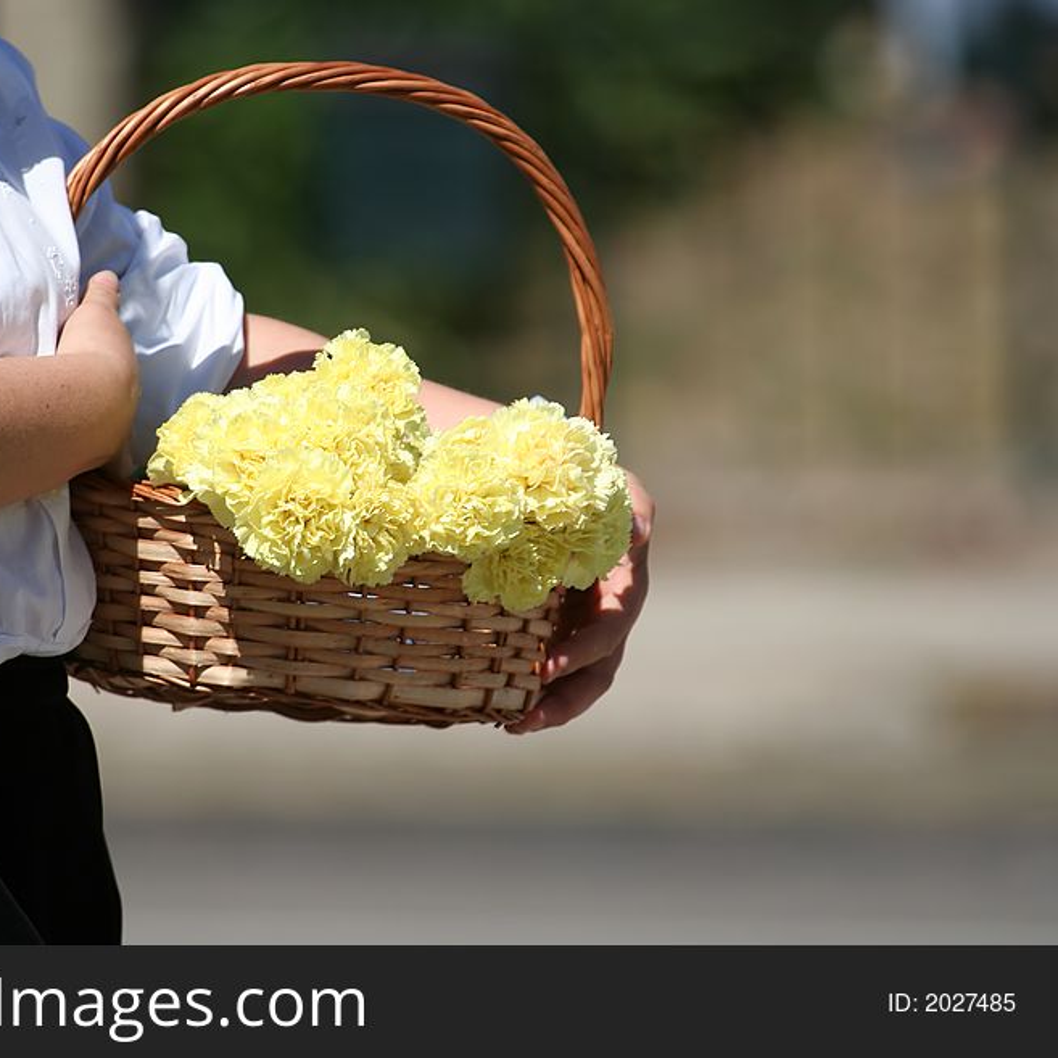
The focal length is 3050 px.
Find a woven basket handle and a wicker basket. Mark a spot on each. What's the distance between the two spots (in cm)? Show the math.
Woven basket handle: pixel (408, 92), depth: about 186.7 cm
Wicker basket: pixel (326, 624), depth: about 172.3 cm
Difference across the image: about 32.5 cm
Depth difference = 186.7 - 172.3 = 14.4 cm
Total distance = sqrt(difference across the image^2 + depth difference^2) = sqrt(32.5^2 + 14.4^2) = 35.5 cm
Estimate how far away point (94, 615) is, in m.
1.764
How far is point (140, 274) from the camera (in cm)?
186.6
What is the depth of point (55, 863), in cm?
174.0
